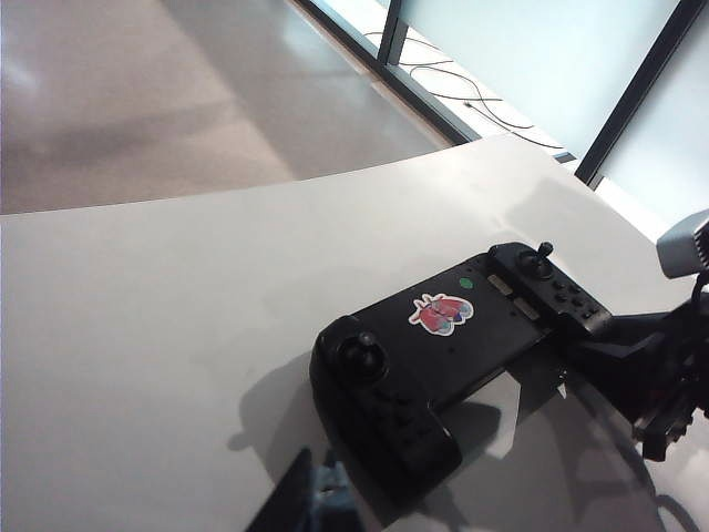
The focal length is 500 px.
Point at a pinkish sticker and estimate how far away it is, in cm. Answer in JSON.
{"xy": [439, 313], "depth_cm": 34.0}
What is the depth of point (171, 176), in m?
1.46
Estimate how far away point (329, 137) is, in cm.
178.9
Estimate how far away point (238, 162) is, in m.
1.57
